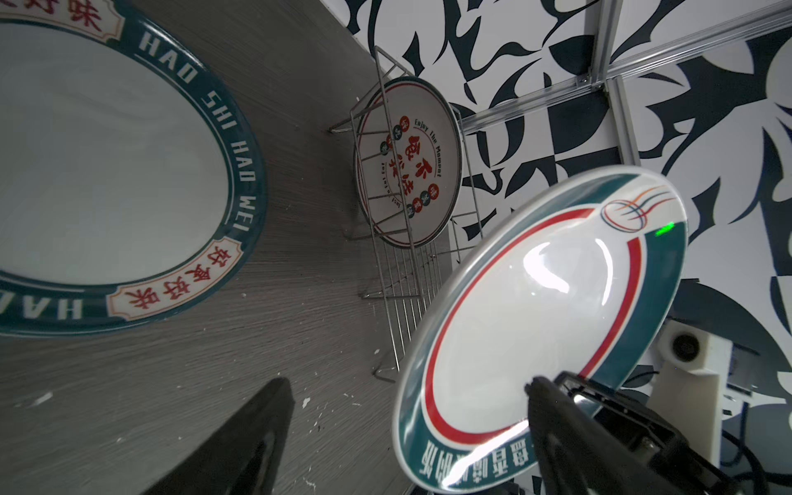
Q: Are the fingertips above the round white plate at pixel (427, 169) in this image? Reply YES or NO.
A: NO
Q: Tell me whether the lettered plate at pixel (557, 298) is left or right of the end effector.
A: right
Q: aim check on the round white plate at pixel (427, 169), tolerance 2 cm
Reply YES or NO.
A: NO
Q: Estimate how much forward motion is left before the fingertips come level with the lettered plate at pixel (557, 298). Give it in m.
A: approx. 0.078 m
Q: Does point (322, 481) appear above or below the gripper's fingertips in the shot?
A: below
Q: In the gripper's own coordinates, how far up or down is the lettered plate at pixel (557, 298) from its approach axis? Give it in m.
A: down by 0.023 m
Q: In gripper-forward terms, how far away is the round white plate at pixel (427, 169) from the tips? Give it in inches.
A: approx. 11.2 in
